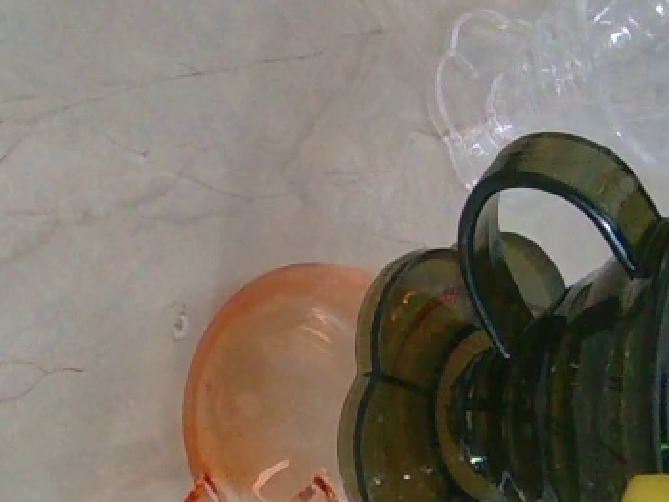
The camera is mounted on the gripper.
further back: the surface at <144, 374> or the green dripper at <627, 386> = The surface at <144, 374>.
